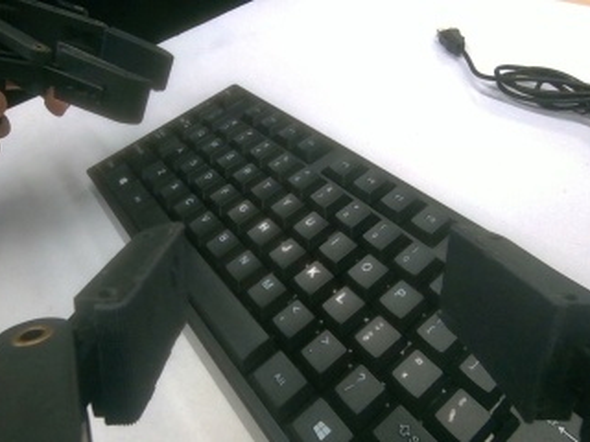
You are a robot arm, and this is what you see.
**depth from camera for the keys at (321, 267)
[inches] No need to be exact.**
7 in

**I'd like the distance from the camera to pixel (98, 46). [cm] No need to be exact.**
23 cm

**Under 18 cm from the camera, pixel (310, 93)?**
no

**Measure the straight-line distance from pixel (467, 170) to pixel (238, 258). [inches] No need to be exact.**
6 in

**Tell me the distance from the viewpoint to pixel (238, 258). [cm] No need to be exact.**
19 cm

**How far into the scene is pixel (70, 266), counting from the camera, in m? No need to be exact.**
0.23 m

